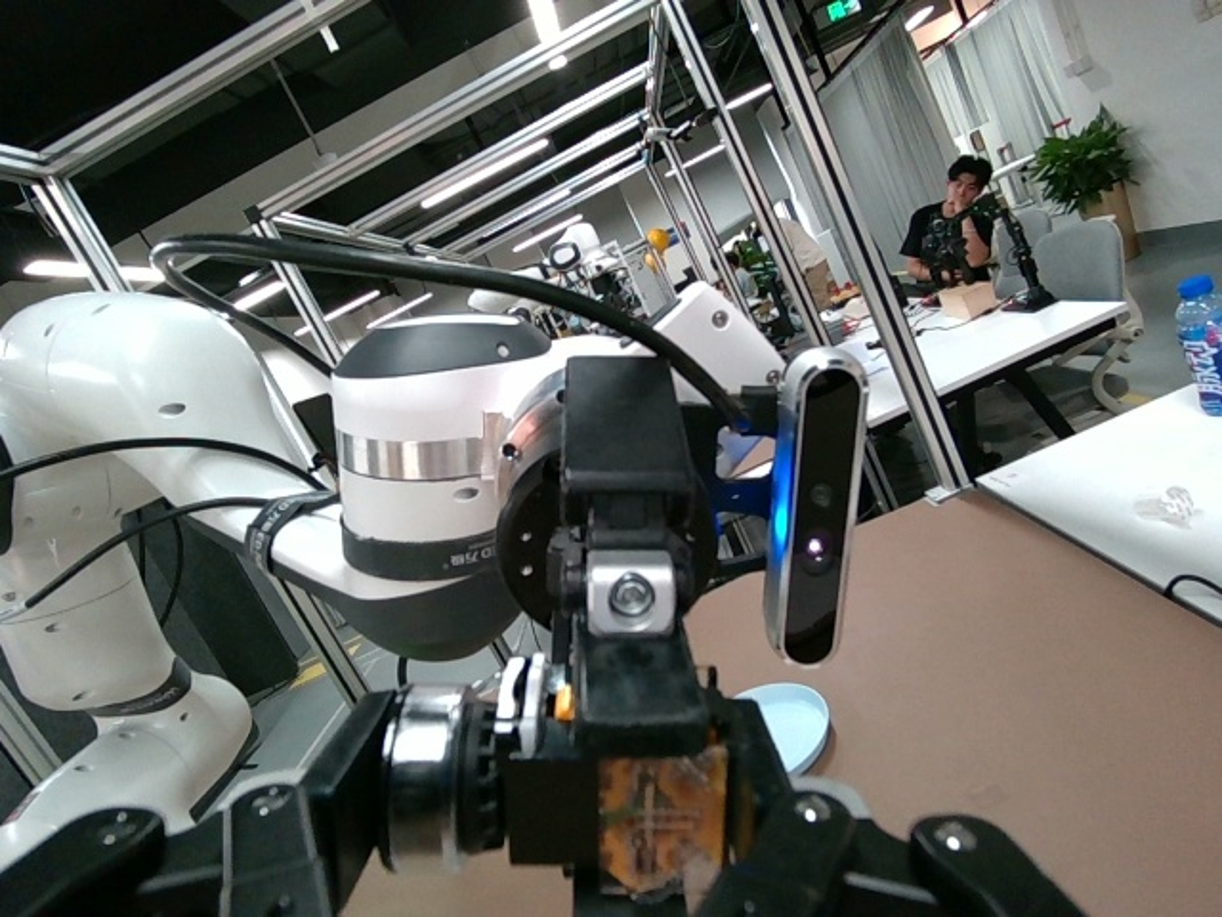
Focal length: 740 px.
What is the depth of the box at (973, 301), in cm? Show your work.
Actual span ≈ 19.0 cm
Edges: (942, 307), (994, 297)
Apparent span = √((994 - 942)² + (307 - 297)²) = 53 px
Depth = focal length × actual span / apparent span = 740 × 19.0 / 53 = 265.3 cm
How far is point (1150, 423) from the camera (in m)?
1.183
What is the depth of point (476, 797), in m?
0.130
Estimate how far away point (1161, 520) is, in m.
0.934
